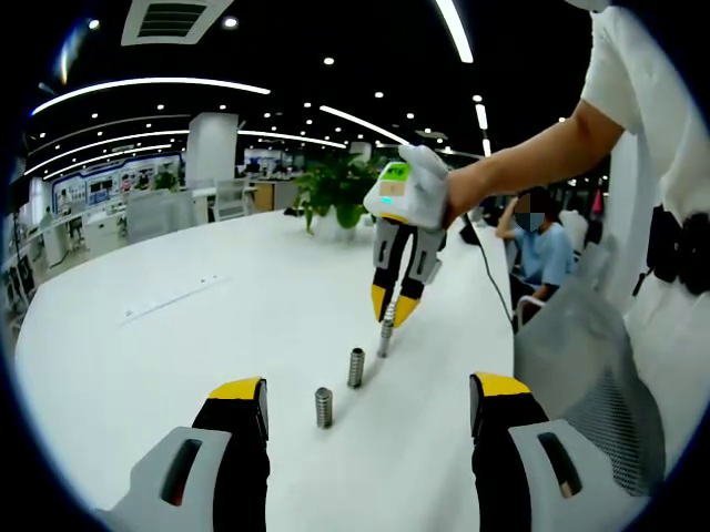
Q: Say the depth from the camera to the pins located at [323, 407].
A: 188 millimetres
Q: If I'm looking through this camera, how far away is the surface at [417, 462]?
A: 167 millimetres
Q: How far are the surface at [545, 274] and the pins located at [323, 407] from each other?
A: 1191 millimetres
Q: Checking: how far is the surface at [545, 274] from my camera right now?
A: 912 millimetres
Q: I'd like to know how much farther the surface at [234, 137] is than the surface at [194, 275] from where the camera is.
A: 4001 millimetres
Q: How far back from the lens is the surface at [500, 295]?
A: 520 millimetres
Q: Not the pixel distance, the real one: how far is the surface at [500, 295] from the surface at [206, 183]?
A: 4081 millimetres
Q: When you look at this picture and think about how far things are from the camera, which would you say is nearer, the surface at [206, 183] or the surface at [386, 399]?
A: the surface at [386, 399]
